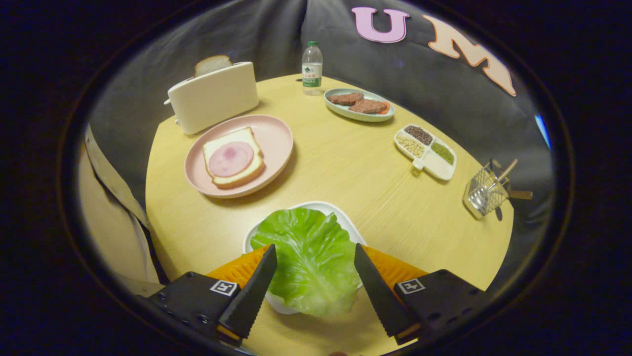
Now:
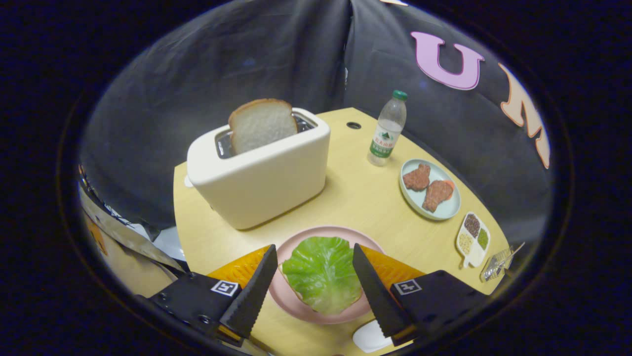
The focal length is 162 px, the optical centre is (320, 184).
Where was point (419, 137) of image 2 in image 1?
[365, 85]
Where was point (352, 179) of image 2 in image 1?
[285, 104]
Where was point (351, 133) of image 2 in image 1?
[296, 84]
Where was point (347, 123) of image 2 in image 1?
[296, 80]
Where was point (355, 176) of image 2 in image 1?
[288, 102]
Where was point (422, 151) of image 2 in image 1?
[365, 92]
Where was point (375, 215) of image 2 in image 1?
[297, 119]
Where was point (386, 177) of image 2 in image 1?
[317, 101]
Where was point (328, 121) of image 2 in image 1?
[282, 81]
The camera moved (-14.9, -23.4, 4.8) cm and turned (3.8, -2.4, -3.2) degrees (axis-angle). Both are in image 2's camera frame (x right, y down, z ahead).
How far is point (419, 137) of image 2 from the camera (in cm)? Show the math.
Same point in image 1: (365, 85)
Lens distortion: too large to triangulate
Estimated depth ~ 55.2 cm
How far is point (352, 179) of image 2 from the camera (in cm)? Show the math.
Same point in image 1: (285, 104)
Lens distortion: too large to triangulate
Estimated depth ~ 38.8 cm
